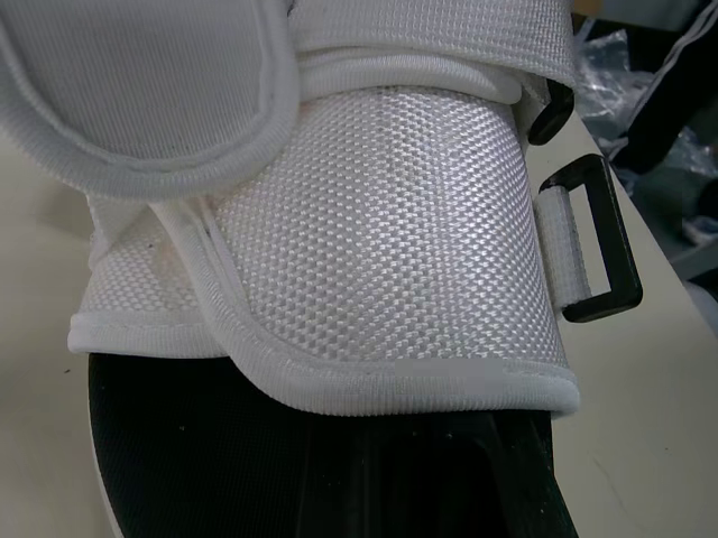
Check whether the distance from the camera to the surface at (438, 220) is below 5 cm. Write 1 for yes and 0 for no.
0

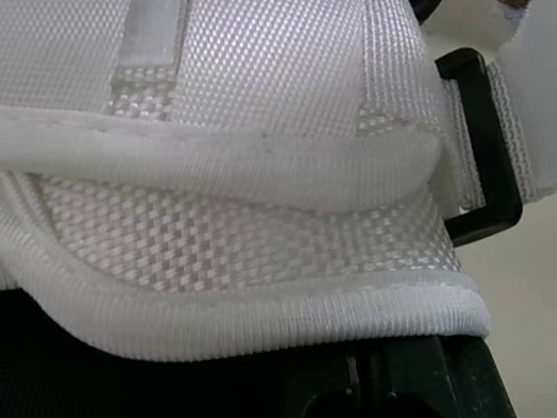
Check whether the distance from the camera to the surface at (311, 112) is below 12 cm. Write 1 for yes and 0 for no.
1

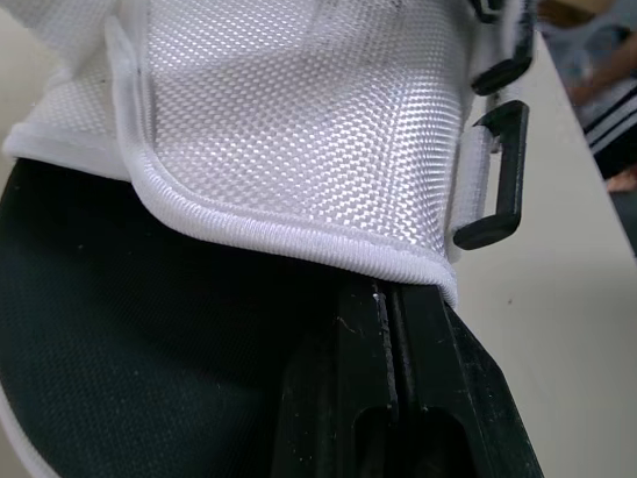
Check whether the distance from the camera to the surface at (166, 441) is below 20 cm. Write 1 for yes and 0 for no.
1

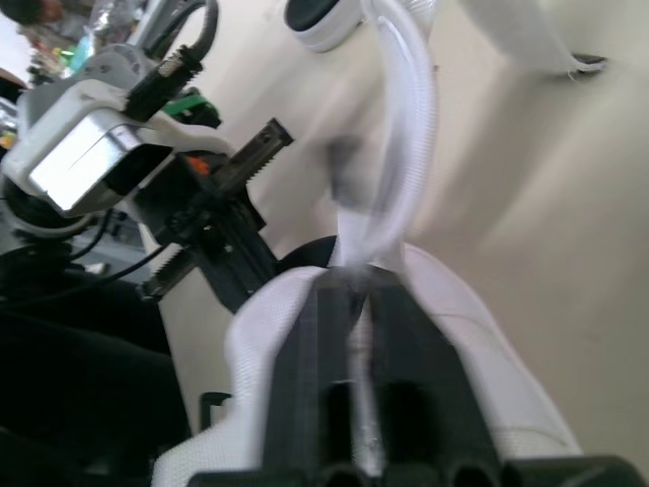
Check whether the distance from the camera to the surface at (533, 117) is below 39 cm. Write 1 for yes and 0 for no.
1

